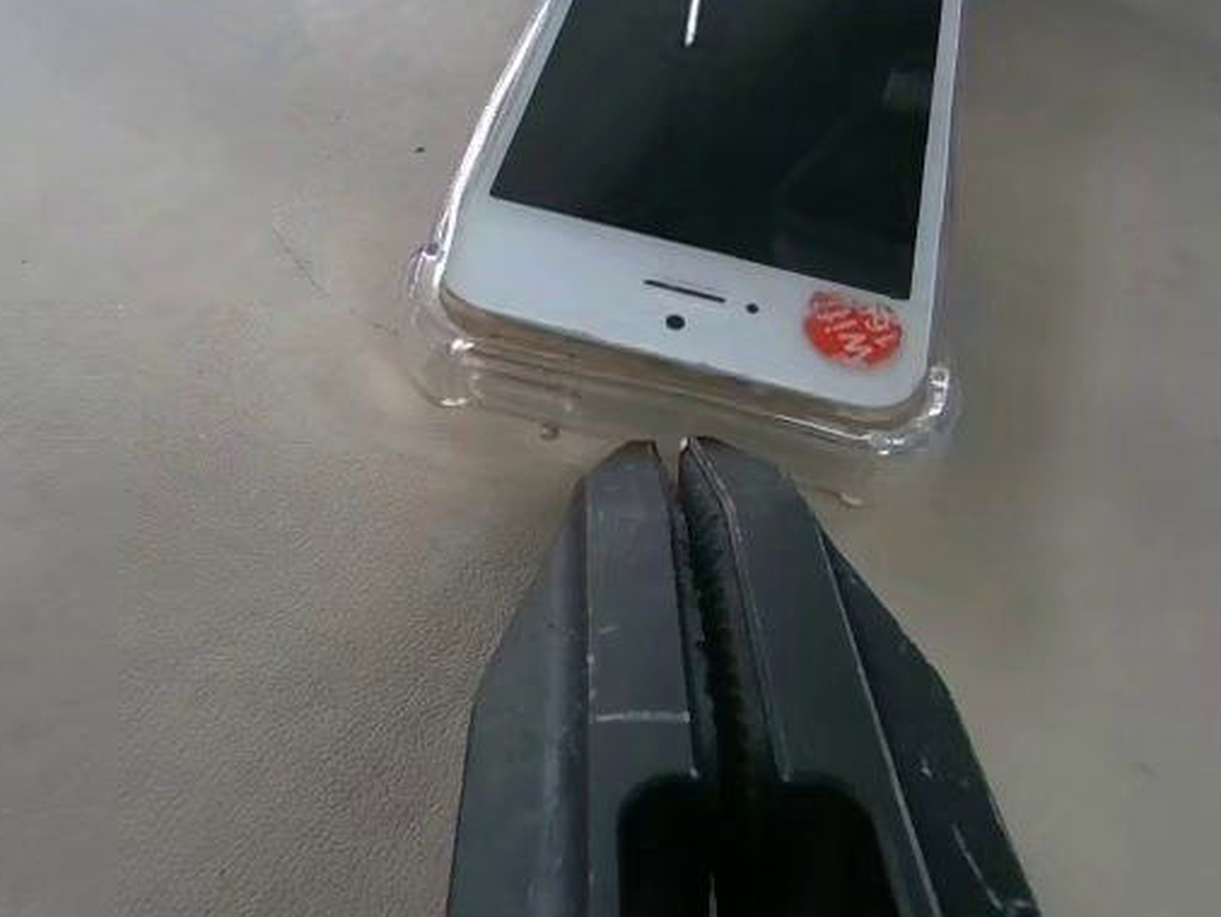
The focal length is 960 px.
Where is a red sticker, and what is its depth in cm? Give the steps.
Position in the image: (853, 331)
Edges: (804, 320), (902, 346)
Size in pixels = √((902 - 804)² + (346 - 320)²) = 101 px
True size ≈ 1.1 cm
Depth = focal length × true size / size in pixels = 960 × 1.1 / 101 = 10.5 cm
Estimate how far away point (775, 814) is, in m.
0.057
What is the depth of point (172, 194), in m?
0.123
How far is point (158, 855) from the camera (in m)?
0.085
